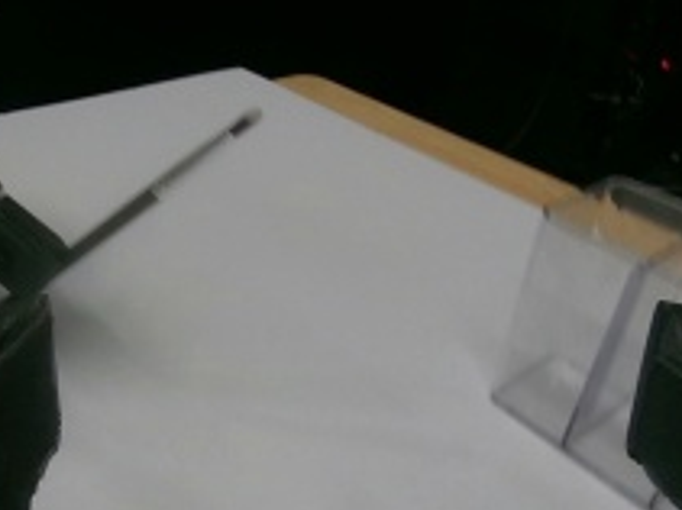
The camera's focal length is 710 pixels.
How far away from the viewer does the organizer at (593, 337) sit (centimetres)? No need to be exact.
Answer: 29 cm.
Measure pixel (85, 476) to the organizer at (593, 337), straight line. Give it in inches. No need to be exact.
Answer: 8 in.
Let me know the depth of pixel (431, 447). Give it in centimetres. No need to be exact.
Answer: 31 cm.
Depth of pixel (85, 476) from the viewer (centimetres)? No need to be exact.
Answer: 28 cm.
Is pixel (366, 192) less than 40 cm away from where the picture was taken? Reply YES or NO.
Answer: NO.
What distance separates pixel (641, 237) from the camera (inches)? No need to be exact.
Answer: 13 in.
